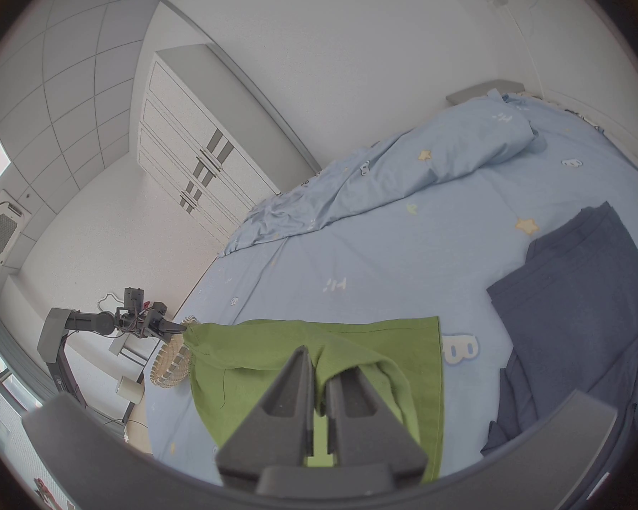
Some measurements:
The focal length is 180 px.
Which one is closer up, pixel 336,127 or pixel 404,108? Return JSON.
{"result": "pixel 404,108"}
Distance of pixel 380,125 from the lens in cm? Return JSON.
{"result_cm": 112.1}
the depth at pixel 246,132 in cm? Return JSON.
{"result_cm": 112.1}
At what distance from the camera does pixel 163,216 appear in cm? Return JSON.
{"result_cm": 211.2}
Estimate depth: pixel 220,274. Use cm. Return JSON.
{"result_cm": 92.1}
